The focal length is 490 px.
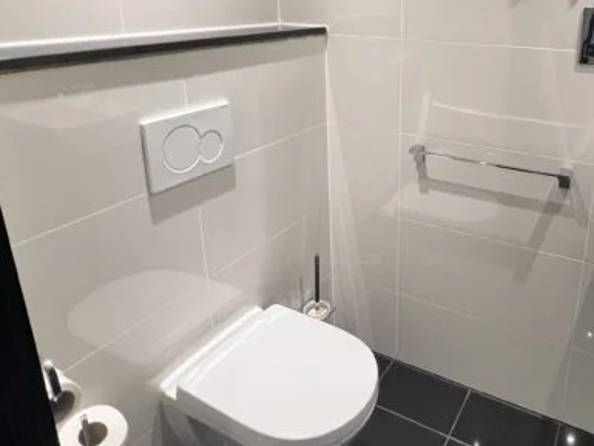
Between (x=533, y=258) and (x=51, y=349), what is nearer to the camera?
(x=51, y=349)

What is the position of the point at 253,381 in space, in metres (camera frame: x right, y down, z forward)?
(-0.09, 0.39, 1.39)

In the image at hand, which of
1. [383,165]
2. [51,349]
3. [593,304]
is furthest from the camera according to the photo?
[383,165]

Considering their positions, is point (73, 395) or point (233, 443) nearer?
point (73, 395)

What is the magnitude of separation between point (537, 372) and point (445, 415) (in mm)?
359

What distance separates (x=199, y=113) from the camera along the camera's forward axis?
50.0 inches

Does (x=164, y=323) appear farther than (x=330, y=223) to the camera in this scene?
No

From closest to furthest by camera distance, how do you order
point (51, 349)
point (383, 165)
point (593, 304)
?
1. point (51, 349)
2. point (593, 304)
3. point (383, 165)

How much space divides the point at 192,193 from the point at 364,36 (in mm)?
707

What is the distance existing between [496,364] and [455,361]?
0.16 meters

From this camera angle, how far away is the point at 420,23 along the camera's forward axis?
54.0 inches

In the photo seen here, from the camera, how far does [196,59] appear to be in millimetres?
1229

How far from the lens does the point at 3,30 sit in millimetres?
1110

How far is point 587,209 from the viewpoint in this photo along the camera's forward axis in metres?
1.30

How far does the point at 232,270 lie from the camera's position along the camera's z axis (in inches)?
61.0

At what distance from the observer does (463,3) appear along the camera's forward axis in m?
1.27

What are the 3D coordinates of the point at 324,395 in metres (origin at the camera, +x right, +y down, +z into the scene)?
(0.09, 0.41, 1.31)

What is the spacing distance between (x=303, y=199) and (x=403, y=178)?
0.35m

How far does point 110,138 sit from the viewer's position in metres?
1.13

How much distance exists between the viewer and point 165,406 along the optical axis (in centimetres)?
151

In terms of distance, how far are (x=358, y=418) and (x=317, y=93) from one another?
0.97m

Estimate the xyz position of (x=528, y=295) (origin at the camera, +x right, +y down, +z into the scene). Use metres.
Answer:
(0.75, 0.24, 1.54)

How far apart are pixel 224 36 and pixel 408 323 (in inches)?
48.6
